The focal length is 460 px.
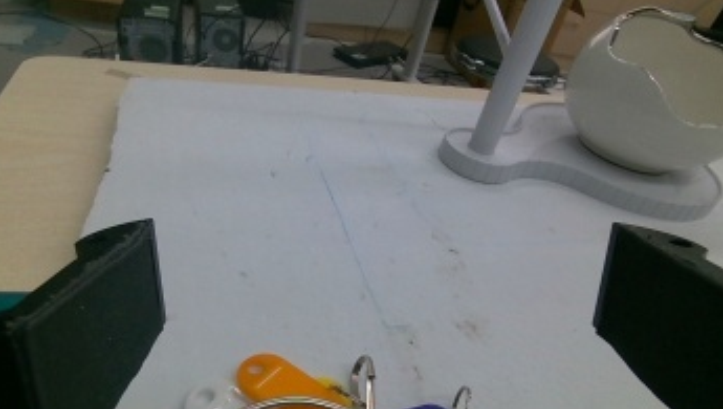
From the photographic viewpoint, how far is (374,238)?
265 mm

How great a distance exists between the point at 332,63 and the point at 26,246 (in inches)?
87.17

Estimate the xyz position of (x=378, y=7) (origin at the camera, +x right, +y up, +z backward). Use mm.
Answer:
(82, 1018, -2378)

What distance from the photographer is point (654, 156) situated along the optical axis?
0.35 meters

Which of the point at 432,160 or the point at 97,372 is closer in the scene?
the point at 97,372

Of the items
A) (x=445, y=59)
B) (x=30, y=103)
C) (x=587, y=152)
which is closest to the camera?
(x=30, y=103)

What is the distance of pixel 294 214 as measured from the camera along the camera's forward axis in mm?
266

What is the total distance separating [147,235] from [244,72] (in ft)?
1.34

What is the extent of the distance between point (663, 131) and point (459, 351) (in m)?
0.24

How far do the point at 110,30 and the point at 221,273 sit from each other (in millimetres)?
2419

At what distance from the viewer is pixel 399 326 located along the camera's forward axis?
0.22 meters

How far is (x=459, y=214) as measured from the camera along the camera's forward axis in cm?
30.3

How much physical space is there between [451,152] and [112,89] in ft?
0.95

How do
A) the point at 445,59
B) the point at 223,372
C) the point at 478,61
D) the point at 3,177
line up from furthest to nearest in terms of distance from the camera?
the point at 445,59
the point at 478,61
the point at 3,177
the point at 223,372

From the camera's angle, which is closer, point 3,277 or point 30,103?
point 3,277

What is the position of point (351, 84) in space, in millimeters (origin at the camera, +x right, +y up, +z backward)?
(-12, 126, -485)

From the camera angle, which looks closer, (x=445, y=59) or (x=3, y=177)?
(x=3, y=177)

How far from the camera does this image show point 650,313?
83 millimetres

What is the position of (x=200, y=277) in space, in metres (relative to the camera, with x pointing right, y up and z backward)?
(-0.078, -0.035, -0.213)

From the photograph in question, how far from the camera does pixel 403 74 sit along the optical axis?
2.26 m

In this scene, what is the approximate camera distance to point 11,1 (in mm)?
2189

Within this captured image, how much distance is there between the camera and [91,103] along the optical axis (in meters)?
0.35

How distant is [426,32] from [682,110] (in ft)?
6.02
